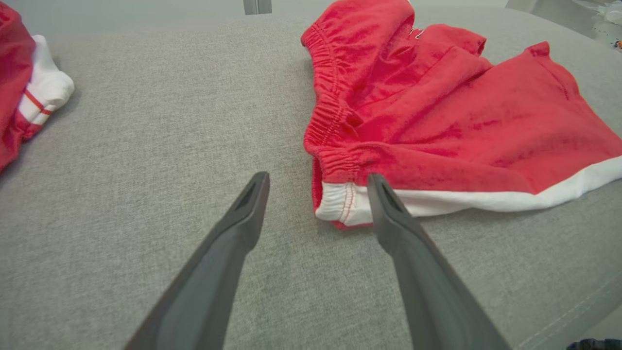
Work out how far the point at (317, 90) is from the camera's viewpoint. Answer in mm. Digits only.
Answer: 151
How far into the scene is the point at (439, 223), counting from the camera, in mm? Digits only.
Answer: 144
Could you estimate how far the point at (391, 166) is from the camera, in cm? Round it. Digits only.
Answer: 12
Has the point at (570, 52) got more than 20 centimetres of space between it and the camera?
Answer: Yep
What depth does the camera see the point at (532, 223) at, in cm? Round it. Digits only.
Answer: 15
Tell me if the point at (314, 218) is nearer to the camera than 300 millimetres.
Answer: Yep
